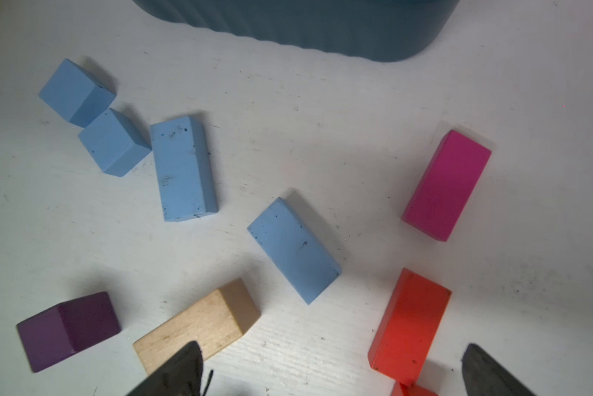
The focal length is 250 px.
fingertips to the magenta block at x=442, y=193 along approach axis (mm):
82
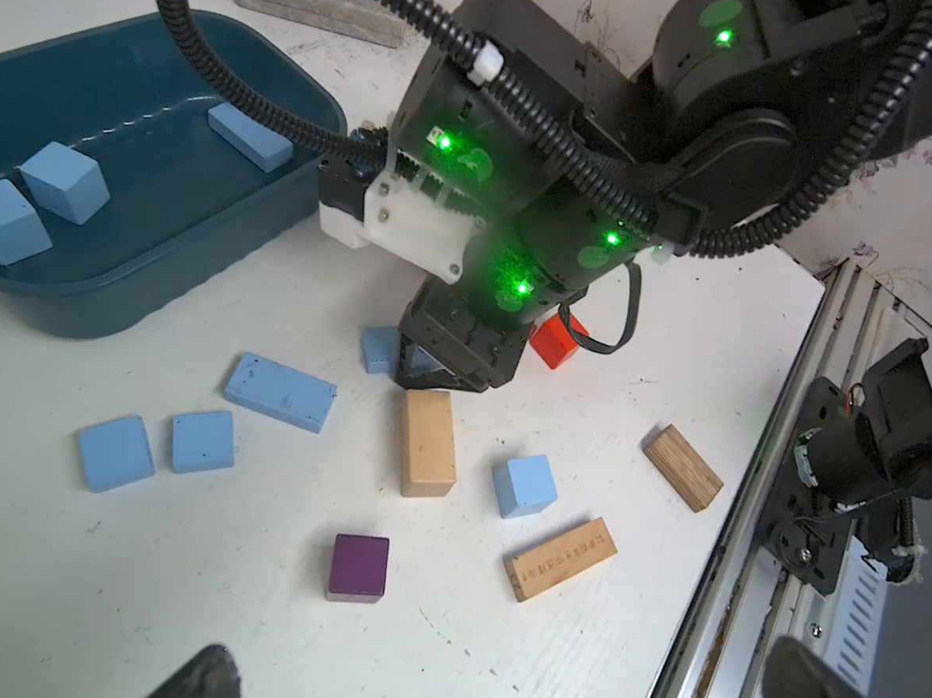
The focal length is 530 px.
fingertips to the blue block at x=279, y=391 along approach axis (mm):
228
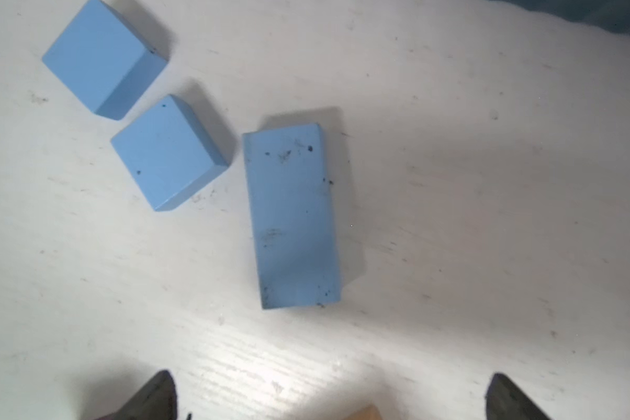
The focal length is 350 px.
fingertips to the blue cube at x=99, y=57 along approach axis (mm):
72
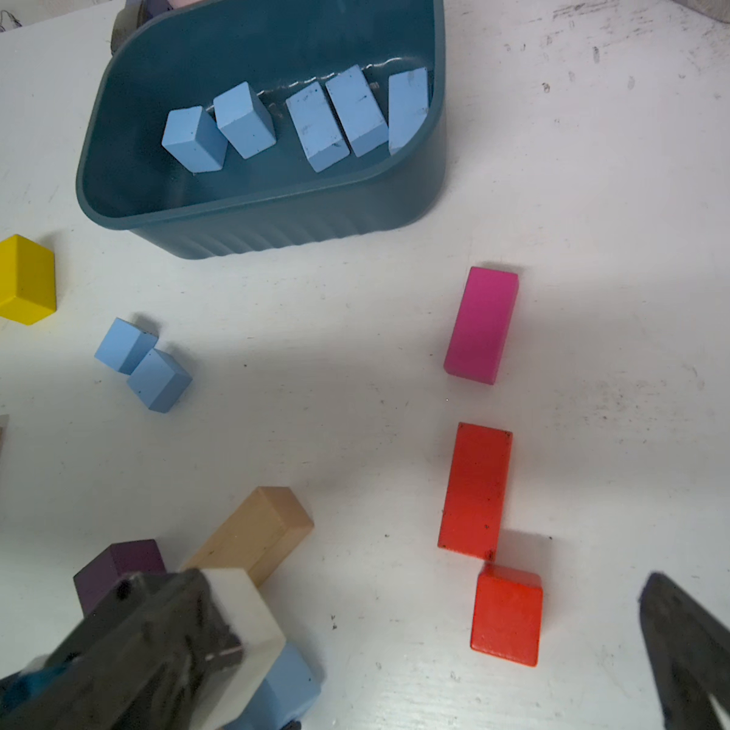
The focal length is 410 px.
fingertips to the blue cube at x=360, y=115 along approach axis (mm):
271
